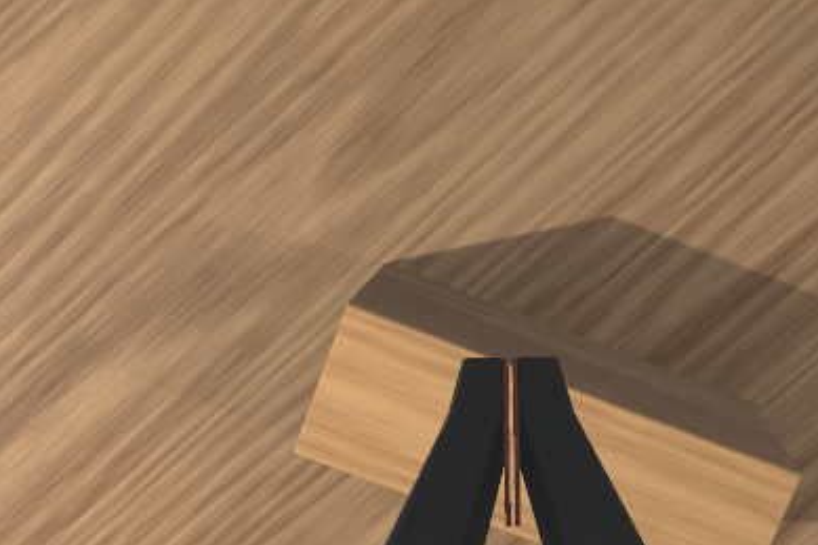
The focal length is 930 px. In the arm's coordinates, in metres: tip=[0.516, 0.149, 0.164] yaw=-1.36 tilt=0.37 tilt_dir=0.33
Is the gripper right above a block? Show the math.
Block: pixel (629, 407)
Going straight down, the gripper lands at: (528, 249)
Gap right in the image ≈ 0.030 m
Gap up in the image ≈ -0.036 m
Image right, in the arm's axes = (cos(yaw), sin(yaw)) = (cos(-1.36), sin(-1.36)) = (0.209, -0.978)
Image up, in the arm's axes = (-sin(yaw), cos(yaw)) = (0.978, 0.209)
Move = gap right * image right + gap up * image up = 0.030 * (0.209, -0.978) + (-0.036) * (0.978, 0.209) = (-0.029, -0.037) m
Target = tip + move = (0.516, 0.149) + (-0.029, -0.037) = (0.487, 0.112) m
Length of the move = sqrt((-0.029)^2 + (-0.037)^2) = 0.047 m
Lined up (within 0.02 m)? 0.047 >= 0.02, so no
